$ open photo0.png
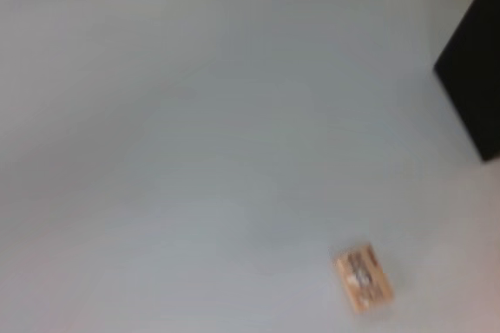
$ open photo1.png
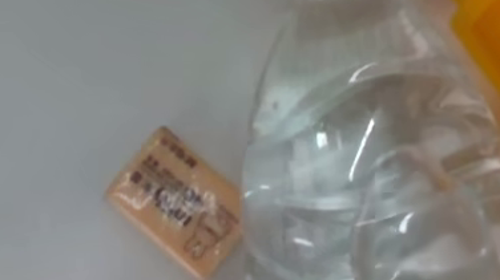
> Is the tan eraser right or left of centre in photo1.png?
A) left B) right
A)
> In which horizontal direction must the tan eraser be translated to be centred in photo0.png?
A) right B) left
B)
